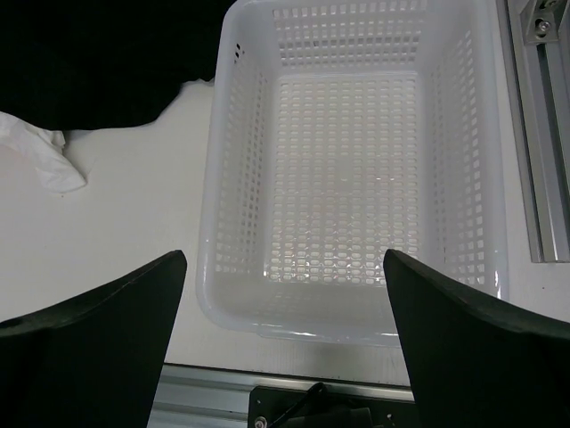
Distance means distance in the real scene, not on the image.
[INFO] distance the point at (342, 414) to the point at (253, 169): 26.1 cm
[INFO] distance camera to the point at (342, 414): 26.6 cm
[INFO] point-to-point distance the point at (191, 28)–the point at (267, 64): 13.3 cm
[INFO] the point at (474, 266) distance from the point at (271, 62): 32.6 cm
